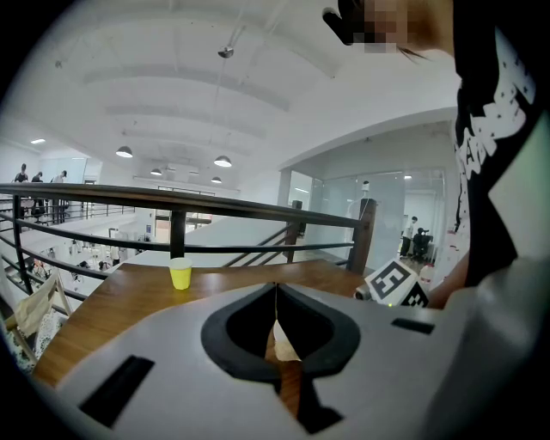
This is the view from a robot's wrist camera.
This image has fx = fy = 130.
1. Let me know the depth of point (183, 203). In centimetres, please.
46.3 cm
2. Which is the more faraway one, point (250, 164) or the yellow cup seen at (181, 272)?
Point (250, 164)
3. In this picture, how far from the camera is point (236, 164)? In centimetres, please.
519.4 cm
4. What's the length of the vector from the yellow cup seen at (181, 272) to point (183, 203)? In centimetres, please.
29.2 cm
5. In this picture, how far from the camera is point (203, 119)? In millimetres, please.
2980 mm
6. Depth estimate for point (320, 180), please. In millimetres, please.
4210 mm
